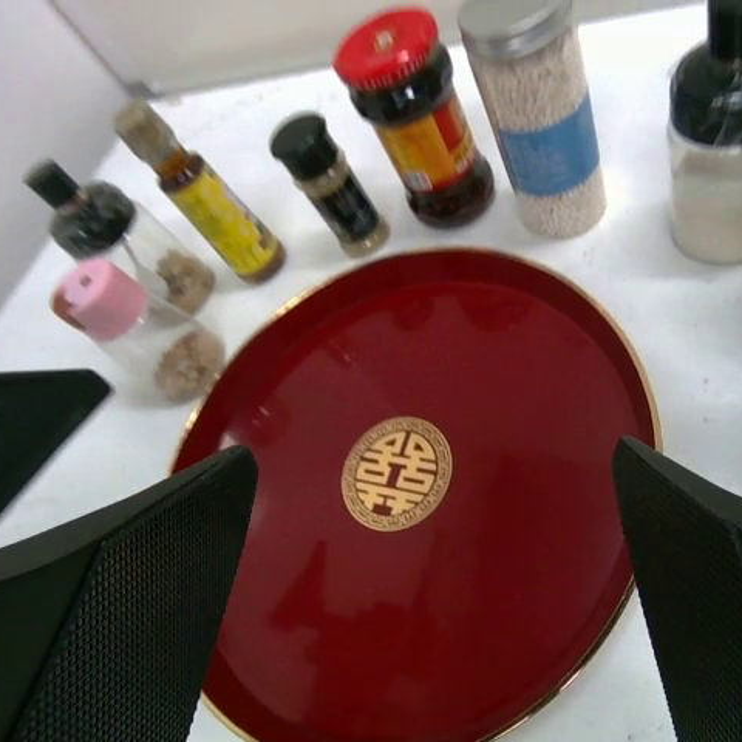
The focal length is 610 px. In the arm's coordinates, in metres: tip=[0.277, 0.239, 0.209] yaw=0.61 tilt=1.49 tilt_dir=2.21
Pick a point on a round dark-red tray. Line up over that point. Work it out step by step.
Round dark-red tray: at (430, 408)
Spot straight below the gripper: (577, 617)
Offset right in the picture ≈ -0.073 m
Offset up in the picture ≈ 0.127 m
Picture right, in the arm's axes = (cos(yaw), sin(yaw)) = (cos(0.61), sin(0.61)) = (0.820, 0.573)
Picture up, in the arm's axes = (-sin(yaw), cos(yaw)) = (-0.573, 0.820)
Move = offset right × picture right + offset up × picture up = -0.073 × (0.820, 0.573) + 0.127 × (-0.573, 0.820) = (-0.133, 0.062) m
Target = tip + move = (0.277, 0.239) + (-0.133, 0.062) = (0.144, 0.301) m
Distance to move = √((-0.133)² + 0.062²) = 0.147 m
Lined up before moving (within 0.02 m)? 0.147 ≥ 0.02, so no
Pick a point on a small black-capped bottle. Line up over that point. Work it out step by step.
Small black-capped bottle: at (303, 146)
Spot straight below the gripper: (577, 617)
Offset right in the picture ≈ -0.118 m
Offset up in the picture ≈ 0.270 m
Picture right, in the arm's axes = (cos(yaw), sin(yaw)) = (cos(0.61), sin(0.61)) = (0.820, 0.573)
Picture up, in the arm's axes = (-sin(yaw), cos(yaw)) = (-0.573, 0.820)
Move = offset right × picture right + offset up × picture up = -0.118 × (0.820, 0.573) + 0.270 × (-0.573, 0.820) = (-0.251, 0.154) m
Target = tip + move = (0.277, 0.239) + (-0.251, 0.154) = (0.026, 0.393) m
Distance to move = √((-0.251)² + 0.154²) = 0.294 m
Lined up before moving (within 0.02 m)? 0.294 ≥ 0.02, so no
